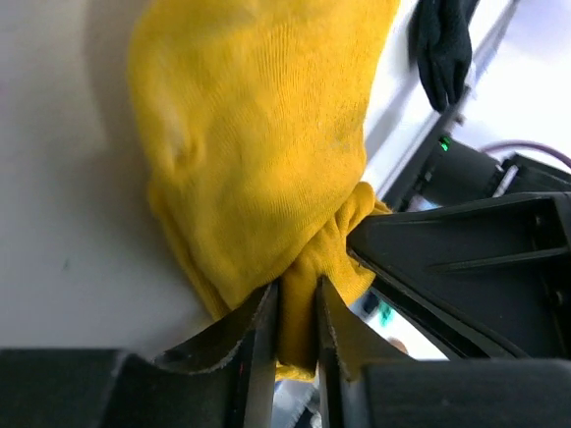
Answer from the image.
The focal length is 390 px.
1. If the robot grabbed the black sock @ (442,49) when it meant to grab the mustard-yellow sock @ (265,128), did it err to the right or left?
right
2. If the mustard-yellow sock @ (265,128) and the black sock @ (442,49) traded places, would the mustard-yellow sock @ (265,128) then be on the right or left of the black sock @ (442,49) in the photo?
right
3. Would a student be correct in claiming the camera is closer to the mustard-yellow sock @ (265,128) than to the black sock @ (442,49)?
yes
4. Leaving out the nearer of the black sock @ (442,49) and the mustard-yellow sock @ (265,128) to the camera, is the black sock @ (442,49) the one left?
yes
